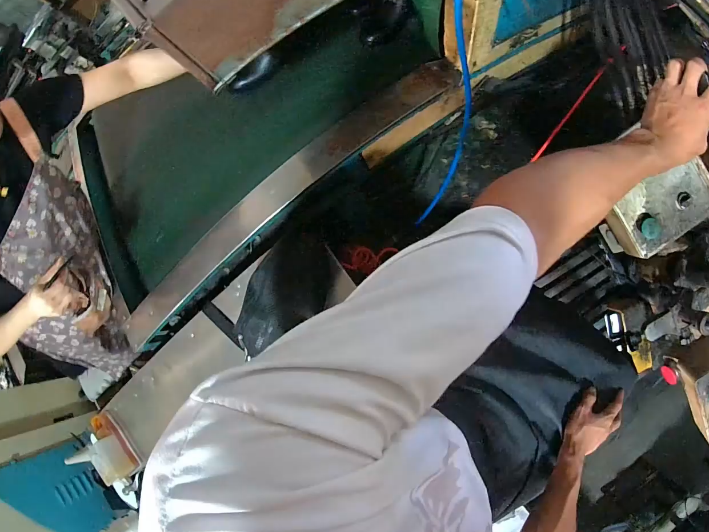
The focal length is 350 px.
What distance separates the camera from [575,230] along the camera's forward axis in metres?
0.26

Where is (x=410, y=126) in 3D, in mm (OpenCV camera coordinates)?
(115, -304, 716)

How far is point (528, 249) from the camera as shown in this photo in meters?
0.22

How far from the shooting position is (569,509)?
35.0 cm

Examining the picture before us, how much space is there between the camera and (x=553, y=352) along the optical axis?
21.73 inches

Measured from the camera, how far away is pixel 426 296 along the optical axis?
19.9cm

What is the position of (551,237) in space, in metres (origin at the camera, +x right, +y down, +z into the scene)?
(0.153, -0.023, 0.244)

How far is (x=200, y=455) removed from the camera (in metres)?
0.13

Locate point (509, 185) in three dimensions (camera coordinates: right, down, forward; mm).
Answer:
(117, -63, 246)

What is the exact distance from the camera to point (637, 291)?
2.879ft

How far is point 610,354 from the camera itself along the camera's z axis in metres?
0.93

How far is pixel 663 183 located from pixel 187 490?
792 mm

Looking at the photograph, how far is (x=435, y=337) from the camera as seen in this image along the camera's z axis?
7.28 inches
